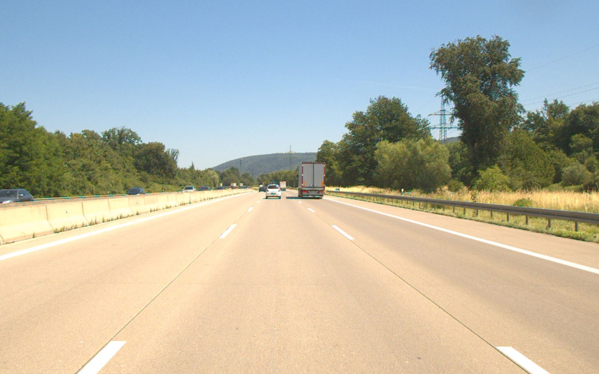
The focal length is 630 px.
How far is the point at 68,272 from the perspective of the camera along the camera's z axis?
1062 cm

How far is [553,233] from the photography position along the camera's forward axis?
2045cm

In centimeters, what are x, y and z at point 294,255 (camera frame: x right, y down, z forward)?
(-11, 142, 1367)

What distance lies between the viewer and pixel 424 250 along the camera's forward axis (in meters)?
14.9

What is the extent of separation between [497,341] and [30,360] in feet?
14.2

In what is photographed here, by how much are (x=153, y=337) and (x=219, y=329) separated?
788 millimetres

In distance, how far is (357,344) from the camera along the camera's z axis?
5.97 m

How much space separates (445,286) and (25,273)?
690 centimetres

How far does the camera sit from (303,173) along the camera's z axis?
68.7 meters

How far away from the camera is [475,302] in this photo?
834 cm

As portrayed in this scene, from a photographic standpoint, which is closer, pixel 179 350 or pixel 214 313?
pixel 179 350

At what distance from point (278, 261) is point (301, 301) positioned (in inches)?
163

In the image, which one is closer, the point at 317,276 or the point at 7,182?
the point at 317,276

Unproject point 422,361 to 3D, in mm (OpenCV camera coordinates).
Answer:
(1059, 1433, 5439)

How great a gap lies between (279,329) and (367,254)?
24.8 ft

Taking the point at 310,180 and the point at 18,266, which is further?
the point at 310,180

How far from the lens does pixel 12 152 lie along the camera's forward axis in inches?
2574

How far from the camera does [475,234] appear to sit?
19.6 m

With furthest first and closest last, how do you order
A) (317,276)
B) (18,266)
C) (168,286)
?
(18,266) → (317,276) → (168,286)

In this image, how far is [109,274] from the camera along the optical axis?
10.5m

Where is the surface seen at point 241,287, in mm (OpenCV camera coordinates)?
(-862, 1418, 9280)

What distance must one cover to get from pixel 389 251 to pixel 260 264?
12.5ft

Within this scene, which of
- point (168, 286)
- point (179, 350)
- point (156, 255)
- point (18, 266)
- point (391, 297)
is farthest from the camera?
point (156, 255)
